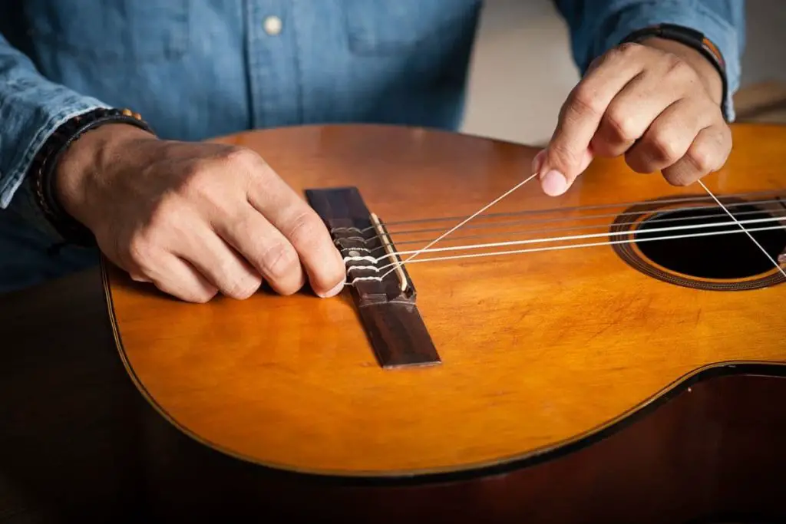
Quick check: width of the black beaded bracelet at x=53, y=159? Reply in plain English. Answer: The black beaded bracelet at x=53, y=159 is roughly 7.9 cm across.
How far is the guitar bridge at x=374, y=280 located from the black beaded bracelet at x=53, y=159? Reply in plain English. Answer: Taking depth into account, the guitar bridge at x=374, y=280 and the black beaded bracelet at x=53, y=159 are 23.0 cm apart.
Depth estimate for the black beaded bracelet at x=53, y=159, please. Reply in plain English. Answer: The distance between the lens and the black beaded bracelet at x=53, y=159 is 82.8 cm.
